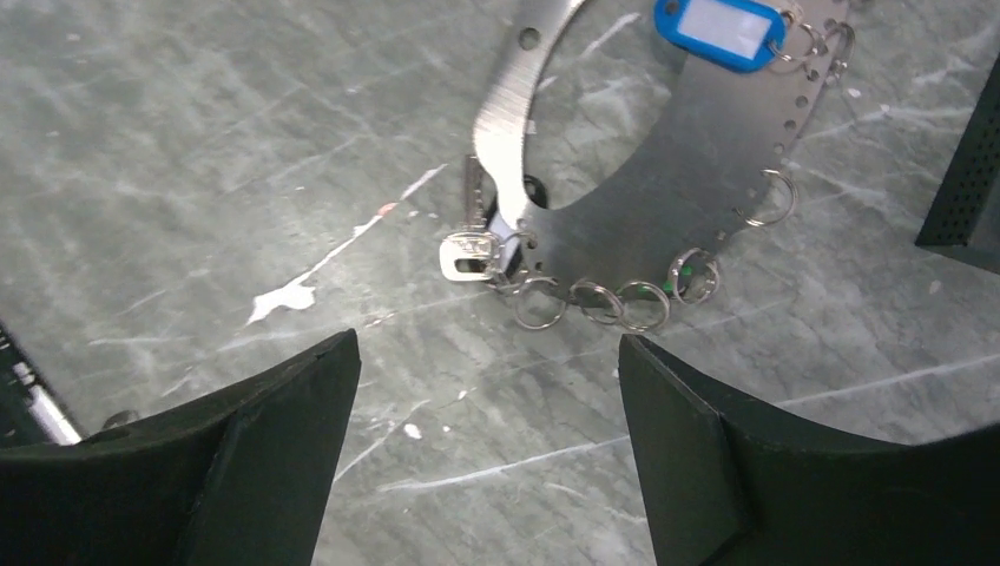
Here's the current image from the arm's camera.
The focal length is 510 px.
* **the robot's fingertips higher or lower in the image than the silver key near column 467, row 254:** lower
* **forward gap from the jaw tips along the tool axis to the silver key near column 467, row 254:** 7 cm
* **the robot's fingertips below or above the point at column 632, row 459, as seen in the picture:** above
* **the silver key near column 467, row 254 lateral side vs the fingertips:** left
